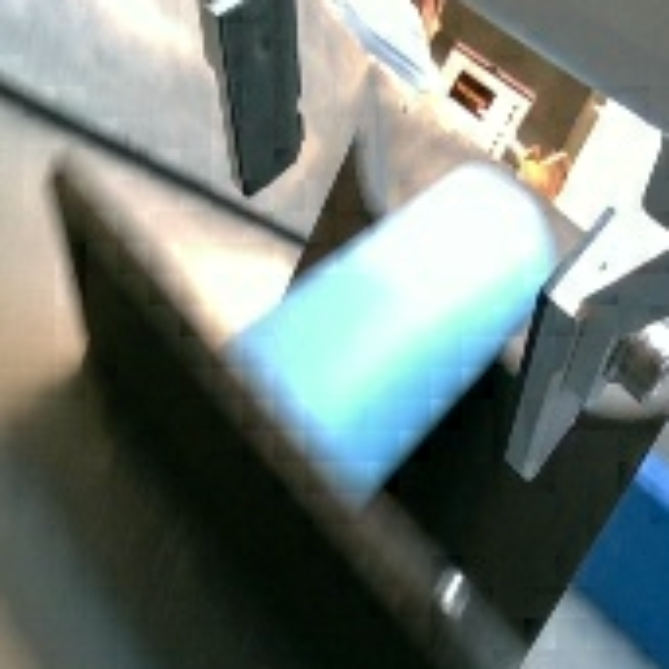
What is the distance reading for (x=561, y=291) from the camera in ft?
0.38

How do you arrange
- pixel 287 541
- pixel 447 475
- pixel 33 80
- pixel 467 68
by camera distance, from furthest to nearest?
pixel 467 68, pixel 33 80, pixel 447 475, pixel 287 541

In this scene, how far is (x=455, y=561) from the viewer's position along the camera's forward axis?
7.20 inches

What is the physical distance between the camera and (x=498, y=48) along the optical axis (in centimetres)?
197.3

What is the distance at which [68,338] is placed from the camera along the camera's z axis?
0.540 ft

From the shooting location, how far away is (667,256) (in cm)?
9.6

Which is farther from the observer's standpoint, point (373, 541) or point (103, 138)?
point (103, 138)

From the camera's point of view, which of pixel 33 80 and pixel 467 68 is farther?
pixel 467 68

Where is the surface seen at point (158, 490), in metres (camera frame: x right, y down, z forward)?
(-0.040, 0.027, 0.137)

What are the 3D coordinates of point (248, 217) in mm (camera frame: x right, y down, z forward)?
(-62, -63, 452)

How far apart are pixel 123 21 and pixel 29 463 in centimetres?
29.5

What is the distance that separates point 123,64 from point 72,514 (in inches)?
11.37

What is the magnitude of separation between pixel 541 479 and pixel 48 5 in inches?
11.57

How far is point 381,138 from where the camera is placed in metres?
0.70

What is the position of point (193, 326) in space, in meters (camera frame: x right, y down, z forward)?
(-0.025, -0.001, 0.112)

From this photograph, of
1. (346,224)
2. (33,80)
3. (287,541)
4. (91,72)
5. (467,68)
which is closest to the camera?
(287,541)

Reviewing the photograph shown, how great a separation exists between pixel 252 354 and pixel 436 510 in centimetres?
8.7

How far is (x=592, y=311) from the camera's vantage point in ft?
0.36

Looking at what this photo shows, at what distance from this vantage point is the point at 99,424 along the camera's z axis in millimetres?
143

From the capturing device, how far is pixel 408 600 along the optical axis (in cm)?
8.8

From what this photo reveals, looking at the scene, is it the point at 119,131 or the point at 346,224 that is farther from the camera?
the point at 119,131

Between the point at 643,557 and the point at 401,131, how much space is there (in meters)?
0.50

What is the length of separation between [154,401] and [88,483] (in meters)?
0.02
